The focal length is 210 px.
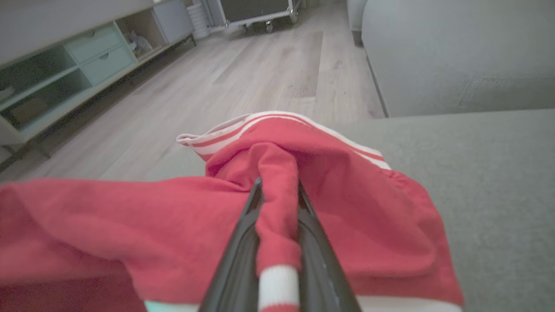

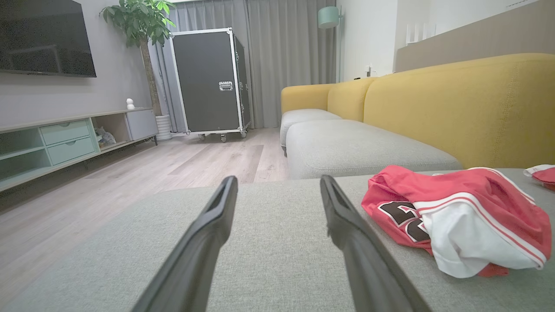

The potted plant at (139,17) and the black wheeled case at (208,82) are 1.22 m apart.
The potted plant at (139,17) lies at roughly 2.54 m from the camera.
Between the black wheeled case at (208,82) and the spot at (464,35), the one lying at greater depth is the black wheeled case at (208,82).
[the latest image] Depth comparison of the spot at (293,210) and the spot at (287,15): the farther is the spot at (287,15).
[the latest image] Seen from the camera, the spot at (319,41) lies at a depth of 3.50 m.
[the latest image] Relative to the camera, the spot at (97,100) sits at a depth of 2.31 m.
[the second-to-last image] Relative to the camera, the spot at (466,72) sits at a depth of 0.35 m.
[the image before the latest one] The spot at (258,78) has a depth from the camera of 1.39 m.
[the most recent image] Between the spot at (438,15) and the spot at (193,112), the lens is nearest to the spot at (438,15).
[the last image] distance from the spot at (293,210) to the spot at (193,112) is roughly 2.64 m
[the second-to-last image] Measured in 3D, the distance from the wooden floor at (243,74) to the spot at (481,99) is 1.42 m.
